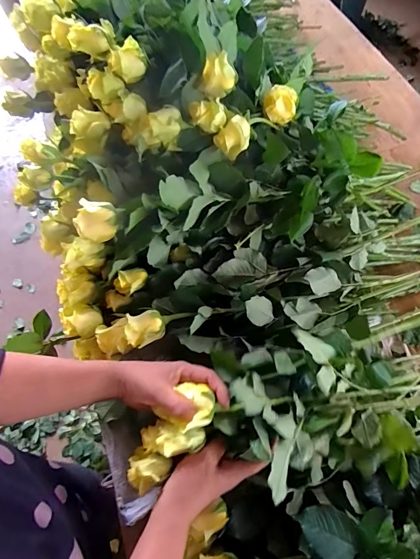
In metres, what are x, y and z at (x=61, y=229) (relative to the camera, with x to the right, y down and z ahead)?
(-0.202, -0.068, 0.495)

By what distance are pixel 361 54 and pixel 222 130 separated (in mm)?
774

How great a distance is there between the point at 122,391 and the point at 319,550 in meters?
0.254

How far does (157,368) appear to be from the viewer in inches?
15.98

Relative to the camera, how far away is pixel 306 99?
58.2cm

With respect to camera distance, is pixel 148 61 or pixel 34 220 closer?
pixel 148 61

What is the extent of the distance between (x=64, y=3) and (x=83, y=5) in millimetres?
41

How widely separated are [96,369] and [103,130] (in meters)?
0.317

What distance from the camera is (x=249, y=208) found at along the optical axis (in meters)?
0.516

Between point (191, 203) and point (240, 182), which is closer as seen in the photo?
point (191, 203)

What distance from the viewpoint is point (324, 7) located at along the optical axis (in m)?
1.087

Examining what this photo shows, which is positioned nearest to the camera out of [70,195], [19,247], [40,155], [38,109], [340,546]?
[340,546]

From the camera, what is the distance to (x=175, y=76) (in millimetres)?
452

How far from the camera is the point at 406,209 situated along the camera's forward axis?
2.388ft

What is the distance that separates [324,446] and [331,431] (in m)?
0.018

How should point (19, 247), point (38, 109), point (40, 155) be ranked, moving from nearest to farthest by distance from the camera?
1. point (40, 155)
2. point (38, 109)
3. point (19, 247)

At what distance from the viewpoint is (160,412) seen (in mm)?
390

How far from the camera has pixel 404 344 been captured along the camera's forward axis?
613 mm

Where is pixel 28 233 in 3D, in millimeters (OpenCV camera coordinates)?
(-839, -211, 1687)

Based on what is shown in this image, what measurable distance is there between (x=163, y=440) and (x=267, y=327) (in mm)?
192

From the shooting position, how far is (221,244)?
0.506m

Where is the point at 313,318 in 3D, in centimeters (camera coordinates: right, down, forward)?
(13.5, 5.1, 47.3)

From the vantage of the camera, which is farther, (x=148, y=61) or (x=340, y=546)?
(x=148, y=61)
